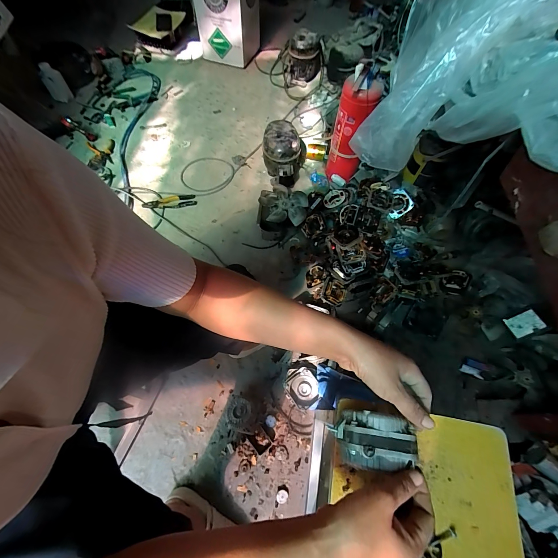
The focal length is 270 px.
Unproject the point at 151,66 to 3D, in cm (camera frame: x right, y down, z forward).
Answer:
(-65.4, -109.4, 140.9)

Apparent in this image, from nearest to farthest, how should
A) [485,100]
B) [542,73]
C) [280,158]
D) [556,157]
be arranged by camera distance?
[556,157] < [542,73] < [485,100] < [280,158]

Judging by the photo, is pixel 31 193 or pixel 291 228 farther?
pixel 291 228

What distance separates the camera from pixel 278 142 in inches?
39.53

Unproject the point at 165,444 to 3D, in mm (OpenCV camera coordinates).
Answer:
(-308, 448, 743)

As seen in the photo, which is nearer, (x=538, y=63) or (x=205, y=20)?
(x=538, y=63)

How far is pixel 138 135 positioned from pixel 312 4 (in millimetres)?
1398

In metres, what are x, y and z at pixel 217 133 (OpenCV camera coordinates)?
(-0.277, -0.655, 1.237)

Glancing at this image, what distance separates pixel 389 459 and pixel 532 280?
864 millimetres

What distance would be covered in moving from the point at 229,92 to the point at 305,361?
4.465 ft

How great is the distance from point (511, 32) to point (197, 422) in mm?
1014

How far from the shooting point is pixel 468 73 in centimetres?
45.3

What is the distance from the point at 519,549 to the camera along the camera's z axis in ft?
1.093

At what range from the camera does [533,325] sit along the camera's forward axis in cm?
82.5

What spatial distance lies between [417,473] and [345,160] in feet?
3.316

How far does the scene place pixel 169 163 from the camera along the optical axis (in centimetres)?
115.5

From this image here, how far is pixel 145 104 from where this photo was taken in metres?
1.287

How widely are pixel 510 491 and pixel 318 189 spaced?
1.017 metres

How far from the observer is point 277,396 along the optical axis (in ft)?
2.640

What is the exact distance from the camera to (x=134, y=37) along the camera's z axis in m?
1.399

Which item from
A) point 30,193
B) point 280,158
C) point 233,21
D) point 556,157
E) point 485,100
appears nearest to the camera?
point 30,193

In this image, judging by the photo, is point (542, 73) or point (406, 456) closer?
point (406, 456)

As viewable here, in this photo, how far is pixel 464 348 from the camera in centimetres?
85.9
